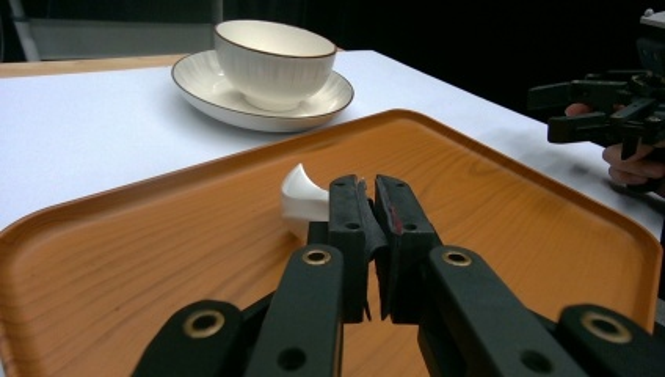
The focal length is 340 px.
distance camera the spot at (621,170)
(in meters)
0.337 m
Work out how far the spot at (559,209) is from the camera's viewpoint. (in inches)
12.0 in
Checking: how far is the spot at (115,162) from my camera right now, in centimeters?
24.4 cm
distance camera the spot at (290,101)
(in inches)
12.7 in
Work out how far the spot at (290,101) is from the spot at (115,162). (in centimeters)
15.4 cm
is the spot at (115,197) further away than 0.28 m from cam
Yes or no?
No
